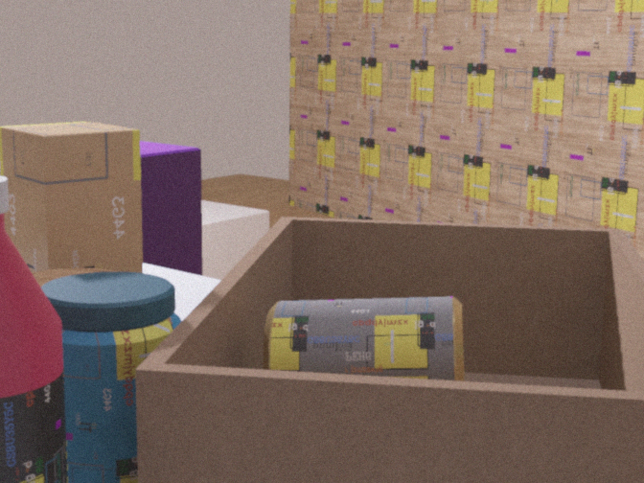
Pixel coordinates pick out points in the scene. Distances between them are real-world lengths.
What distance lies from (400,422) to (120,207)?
33.4 centimetres

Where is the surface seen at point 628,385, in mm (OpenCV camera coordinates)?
(196, 92, 677)

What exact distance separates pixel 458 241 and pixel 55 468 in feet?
1.426

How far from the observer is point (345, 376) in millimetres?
461

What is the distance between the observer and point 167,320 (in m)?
0.542

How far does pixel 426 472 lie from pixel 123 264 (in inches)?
13.40

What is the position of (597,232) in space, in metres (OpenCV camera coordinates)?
(0.206, -0.007, 0.793)

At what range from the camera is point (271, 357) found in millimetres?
579

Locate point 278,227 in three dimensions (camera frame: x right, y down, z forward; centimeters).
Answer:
(-3.3, -1.0, 79.0)

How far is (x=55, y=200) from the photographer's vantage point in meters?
0.689

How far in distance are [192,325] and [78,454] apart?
0.086m

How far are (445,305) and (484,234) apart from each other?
0.229m

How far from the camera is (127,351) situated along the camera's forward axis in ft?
1.701

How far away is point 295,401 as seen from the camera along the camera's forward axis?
0.458 m

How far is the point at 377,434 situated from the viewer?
456 millimetres

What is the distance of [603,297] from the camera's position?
0.803 m

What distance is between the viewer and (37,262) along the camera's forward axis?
0.706 metres
